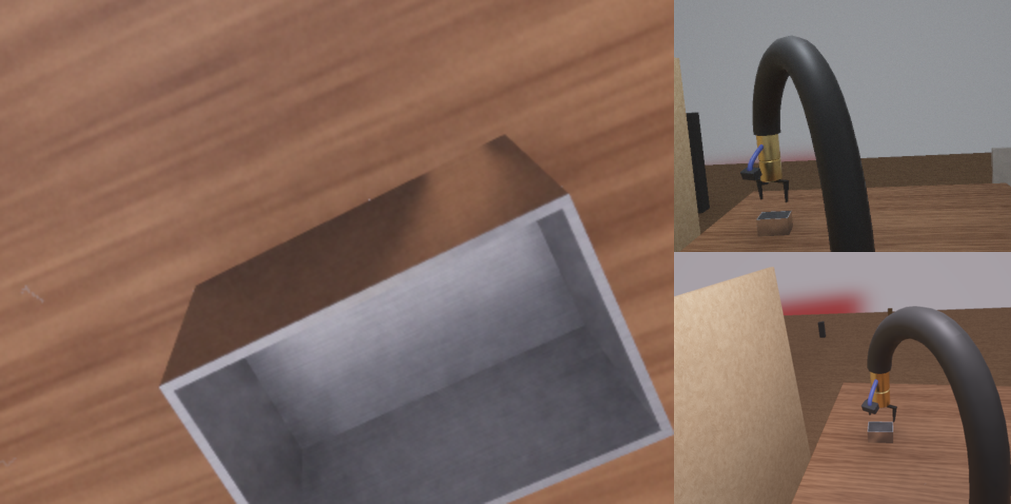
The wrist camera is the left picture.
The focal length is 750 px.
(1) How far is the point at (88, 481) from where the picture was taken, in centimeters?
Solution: around 23.2 cm
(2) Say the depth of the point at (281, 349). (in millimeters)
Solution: around 214 mm
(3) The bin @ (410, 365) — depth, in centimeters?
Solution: around 21.7 cm
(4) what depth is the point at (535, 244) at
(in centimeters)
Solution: around 20.4 cm
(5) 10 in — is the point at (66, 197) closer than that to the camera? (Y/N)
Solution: Y
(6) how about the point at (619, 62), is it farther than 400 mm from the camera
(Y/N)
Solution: N
